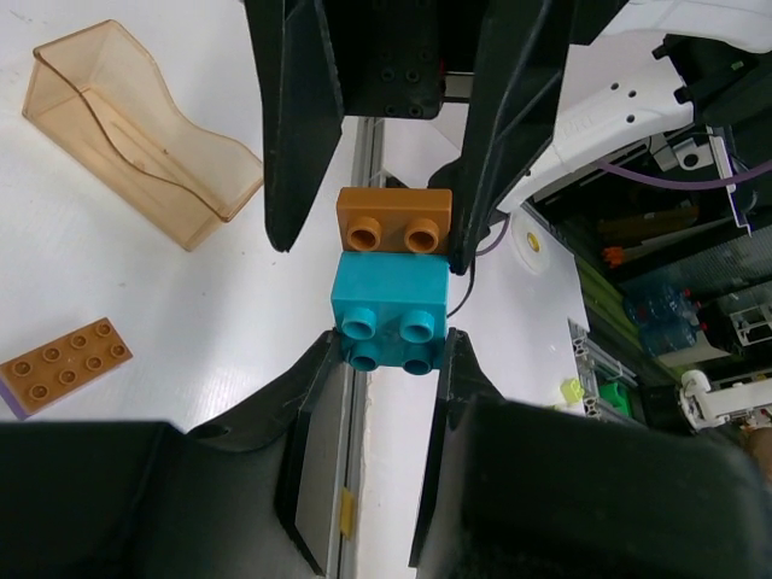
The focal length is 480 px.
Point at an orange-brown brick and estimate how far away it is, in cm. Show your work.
Pixel: (379, 220)
Edges: (337, 219), (450, 222)
Apparent size = sqrt((450 - 337)^2 + (222 - 219)^2) = 113 px
Physical size ≈ 3.2 cm
Distance = focal length * physical size / apparent size = 480 * 3.2 / 113 = 13.6 cm
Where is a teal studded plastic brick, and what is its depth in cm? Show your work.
Pixel: (390, 296)
Edges: (333, 311), (446, 315)
Apparent size = sqrt((446 - 333)^2 + (315 - 311)^2) = 113 px
Physical size ≈ 3.1 cm
Distance = focal length * physical size / apparent size = 480 * 3.1 / 113 = 13.2 cm
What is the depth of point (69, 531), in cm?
3.1
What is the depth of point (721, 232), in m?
3.74
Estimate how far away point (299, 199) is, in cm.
16.0
